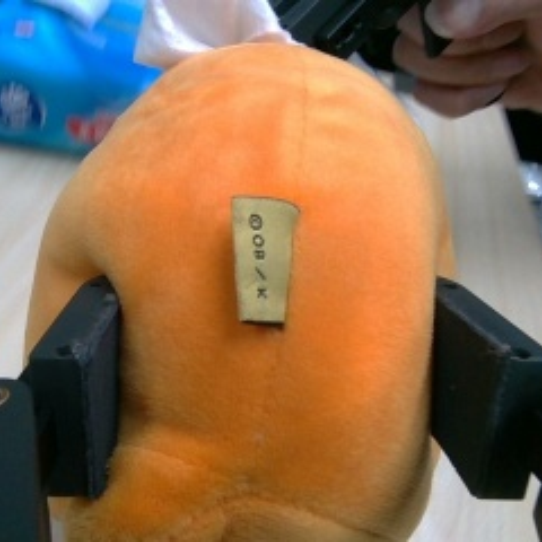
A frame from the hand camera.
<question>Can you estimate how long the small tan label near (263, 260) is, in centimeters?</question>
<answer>about 1.9 cm</answer>
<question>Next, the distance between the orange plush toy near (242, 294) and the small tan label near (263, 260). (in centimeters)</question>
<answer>about 0.6 cm</answer>
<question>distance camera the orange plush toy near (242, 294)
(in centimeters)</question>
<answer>about 7.4 cm</answer>
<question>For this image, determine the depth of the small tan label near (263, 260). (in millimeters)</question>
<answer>about 75 mm</answer>
